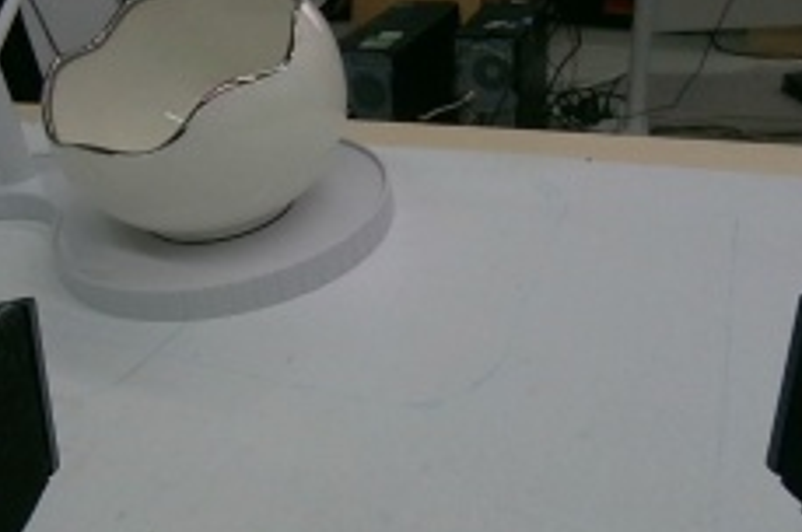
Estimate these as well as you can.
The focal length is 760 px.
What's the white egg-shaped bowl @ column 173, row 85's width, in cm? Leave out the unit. 12.2
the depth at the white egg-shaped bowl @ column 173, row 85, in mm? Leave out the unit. 383
